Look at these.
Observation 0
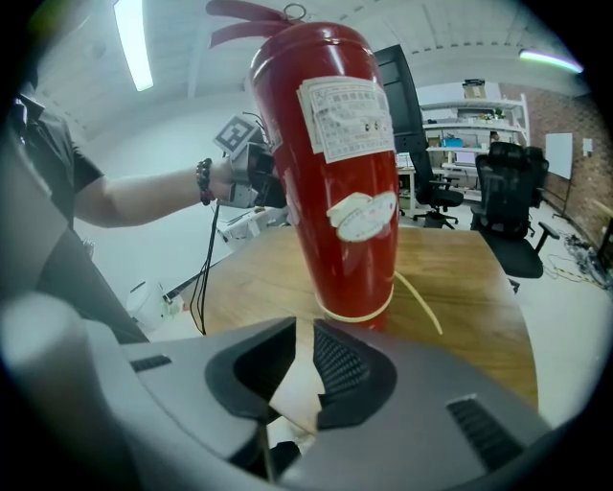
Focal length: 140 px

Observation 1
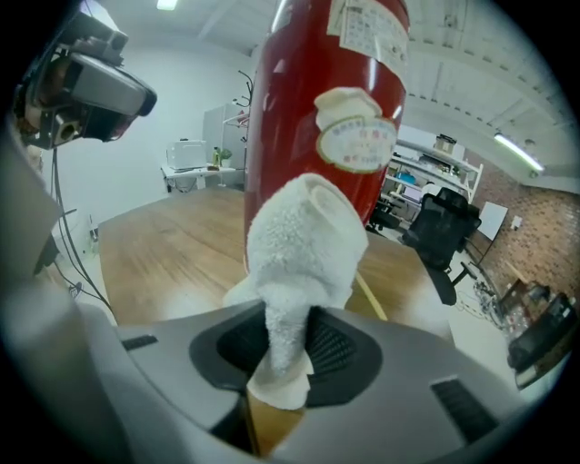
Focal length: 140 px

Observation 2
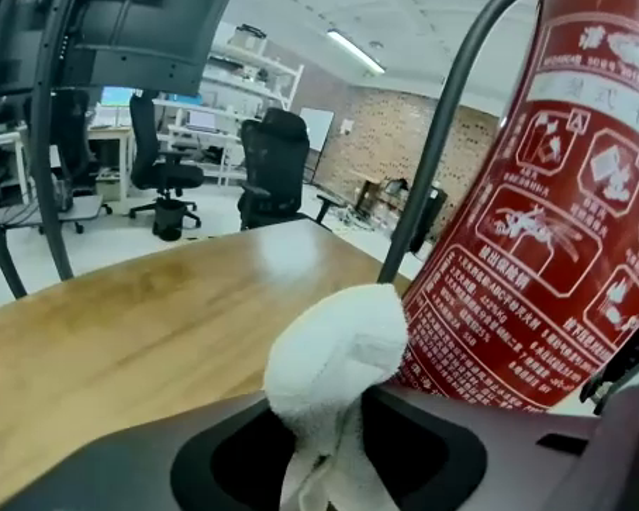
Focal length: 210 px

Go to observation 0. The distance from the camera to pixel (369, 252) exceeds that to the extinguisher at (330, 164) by 38 mm.
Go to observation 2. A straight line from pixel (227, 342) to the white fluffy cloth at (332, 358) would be 176 mm long.
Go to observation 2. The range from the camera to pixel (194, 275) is 266 mm.
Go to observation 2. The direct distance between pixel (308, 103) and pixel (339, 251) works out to 4634 mm.
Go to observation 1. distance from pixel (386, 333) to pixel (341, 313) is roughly 30 mm
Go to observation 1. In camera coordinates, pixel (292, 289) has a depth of 79 mm.
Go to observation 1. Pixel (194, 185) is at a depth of 1182 mm.
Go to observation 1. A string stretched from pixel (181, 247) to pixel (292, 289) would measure 296 mm.
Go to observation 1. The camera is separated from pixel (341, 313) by 74 mm.
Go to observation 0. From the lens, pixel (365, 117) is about 76 mm away.
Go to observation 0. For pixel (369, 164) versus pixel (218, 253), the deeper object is pixel (218, 253).
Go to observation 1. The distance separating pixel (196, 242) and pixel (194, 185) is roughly 1280 mm.
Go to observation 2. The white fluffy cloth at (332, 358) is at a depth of 66 mm.
